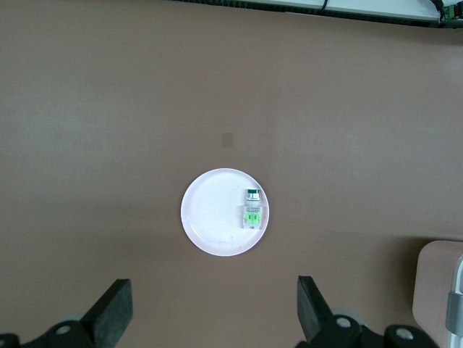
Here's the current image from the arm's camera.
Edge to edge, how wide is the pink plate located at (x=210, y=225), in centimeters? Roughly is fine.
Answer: 19 cm
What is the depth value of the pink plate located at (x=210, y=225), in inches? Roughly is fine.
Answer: 24 in
